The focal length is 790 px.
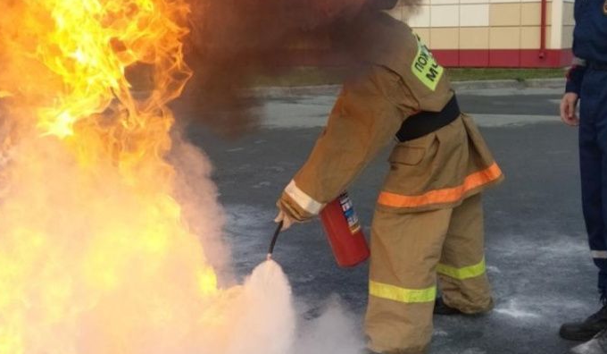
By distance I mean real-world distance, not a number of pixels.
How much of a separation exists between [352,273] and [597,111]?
1887 millimetres

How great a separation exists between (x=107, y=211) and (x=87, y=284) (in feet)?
1.00

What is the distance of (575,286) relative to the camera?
14.6 feet

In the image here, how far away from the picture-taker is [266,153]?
29.7ft

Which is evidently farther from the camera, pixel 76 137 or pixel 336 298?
pixel 336 298

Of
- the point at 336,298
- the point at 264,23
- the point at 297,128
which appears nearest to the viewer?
the point at 264,23

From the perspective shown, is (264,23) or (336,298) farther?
(336,298)

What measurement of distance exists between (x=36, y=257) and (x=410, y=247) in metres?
1.56

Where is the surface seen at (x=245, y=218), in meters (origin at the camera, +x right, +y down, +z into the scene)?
(-0.45, 0.32, 6.16)

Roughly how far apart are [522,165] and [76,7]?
6.21 m

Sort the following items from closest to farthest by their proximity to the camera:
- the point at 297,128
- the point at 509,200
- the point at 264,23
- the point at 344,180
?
the point at 264,23
the point at 344,180
the point at 509,200
the point at 297,128

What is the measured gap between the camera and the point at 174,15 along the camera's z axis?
2698 millimetres

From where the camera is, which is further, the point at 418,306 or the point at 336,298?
the point at 336,298

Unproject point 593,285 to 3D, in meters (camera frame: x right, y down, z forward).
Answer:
(1.67, 0.63, 4.45)

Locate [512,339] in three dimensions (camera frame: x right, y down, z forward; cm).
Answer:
(101, 78, 376)

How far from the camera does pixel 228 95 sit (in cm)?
304

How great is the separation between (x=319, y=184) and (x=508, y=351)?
121 cm

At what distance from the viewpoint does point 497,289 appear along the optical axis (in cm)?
445

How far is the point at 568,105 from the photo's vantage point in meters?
4.08

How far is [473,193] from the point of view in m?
3.75

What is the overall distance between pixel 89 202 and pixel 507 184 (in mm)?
4915

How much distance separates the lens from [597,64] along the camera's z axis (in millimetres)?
3551

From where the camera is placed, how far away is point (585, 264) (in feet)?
15.9
